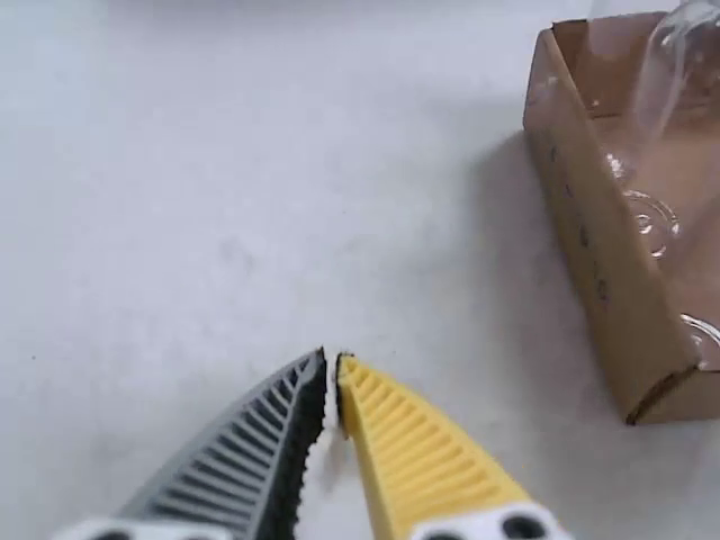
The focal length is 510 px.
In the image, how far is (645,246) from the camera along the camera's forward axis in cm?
15.0

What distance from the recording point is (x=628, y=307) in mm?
158

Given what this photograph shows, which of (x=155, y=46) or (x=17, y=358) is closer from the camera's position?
(x=17, y=358)

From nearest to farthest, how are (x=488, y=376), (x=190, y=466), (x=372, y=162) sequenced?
(x=190, y=466) < (x=488, y=376) < (x=372, y=162)

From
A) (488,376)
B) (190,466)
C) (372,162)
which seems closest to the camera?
(190,466)

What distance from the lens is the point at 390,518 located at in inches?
3.23

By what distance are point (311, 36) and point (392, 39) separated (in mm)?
51

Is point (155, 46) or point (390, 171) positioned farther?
point (155, 46)

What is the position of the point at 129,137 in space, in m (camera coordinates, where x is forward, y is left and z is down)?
(0.278, 0.126, -0.073)

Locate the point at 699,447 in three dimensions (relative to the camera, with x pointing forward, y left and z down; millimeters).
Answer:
(166, -111, 58)

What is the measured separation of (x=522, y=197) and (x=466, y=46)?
0.115 meters

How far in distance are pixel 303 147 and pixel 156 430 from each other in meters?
0.149

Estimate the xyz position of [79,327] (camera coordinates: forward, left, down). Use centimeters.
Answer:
(21.4, 11.8, 2.4)

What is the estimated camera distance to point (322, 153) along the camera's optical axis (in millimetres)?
256

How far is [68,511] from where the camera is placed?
0.570 ft

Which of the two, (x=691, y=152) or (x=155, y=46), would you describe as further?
(x=155, y=46)

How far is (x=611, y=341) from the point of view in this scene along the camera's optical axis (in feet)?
0.568

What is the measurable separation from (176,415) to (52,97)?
229mm

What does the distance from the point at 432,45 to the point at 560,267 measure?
0.161m

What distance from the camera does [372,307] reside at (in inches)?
8.12

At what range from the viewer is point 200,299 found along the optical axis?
21.6cm

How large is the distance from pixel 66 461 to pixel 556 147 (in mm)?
221

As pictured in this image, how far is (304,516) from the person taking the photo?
0.166 metres
